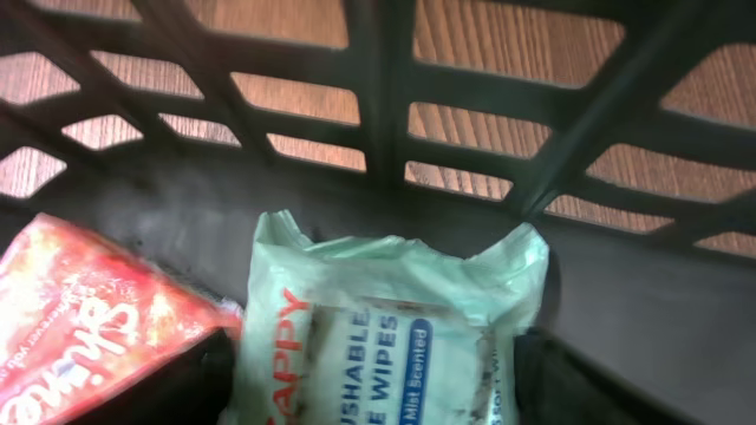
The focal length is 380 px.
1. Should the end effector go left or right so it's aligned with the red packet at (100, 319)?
Left.
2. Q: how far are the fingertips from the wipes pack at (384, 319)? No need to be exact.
15 mm.
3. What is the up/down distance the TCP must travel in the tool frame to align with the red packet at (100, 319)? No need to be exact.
Up 9 mm.
